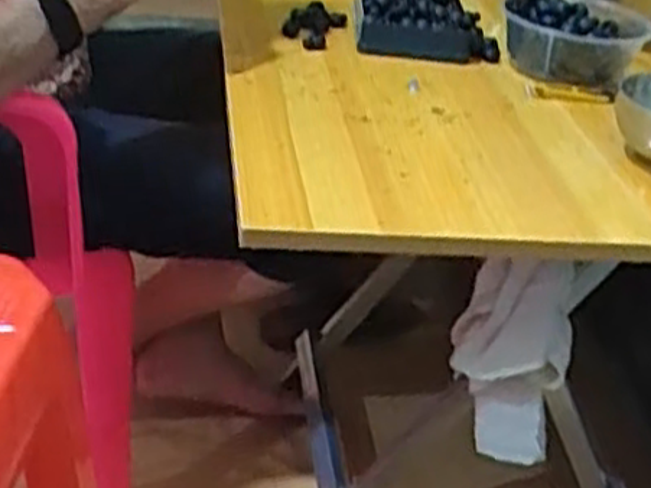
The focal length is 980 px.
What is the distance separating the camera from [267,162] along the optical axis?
77.9 centimetres

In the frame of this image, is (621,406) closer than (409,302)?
Yes

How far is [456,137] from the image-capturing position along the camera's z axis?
80.5 centimetres

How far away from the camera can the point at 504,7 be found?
927 mm

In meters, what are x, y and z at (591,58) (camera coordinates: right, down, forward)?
(0.244, -0.171, 0.913)

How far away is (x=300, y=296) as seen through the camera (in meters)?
1.34

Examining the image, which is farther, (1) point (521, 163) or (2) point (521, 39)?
(2) point (521, 39)

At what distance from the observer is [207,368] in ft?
3.86

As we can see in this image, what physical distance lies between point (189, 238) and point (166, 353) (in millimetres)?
251

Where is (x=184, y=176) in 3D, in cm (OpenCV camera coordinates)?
(-13.4, -6.4, 92.8)

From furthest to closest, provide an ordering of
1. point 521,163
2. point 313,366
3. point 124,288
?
1. point 313,366
2. point 124,288
3. point 521,163

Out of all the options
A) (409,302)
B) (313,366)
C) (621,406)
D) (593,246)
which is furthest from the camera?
(409,302)

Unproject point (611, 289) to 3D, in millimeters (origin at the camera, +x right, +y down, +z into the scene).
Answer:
(300, 48, 1051)

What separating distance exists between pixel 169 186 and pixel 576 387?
534 mm

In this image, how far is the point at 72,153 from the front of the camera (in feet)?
2.71

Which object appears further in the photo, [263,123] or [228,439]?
[228,439]

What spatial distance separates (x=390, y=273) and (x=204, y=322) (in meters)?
0.24

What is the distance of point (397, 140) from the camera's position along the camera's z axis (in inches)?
30.83

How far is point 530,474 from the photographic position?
1.22m

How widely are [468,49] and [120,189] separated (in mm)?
358

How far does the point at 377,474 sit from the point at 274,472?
209mm

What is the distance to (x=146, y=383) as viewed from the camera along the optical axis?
1186 millimetres

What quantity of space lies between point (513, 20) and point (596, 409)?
492mm
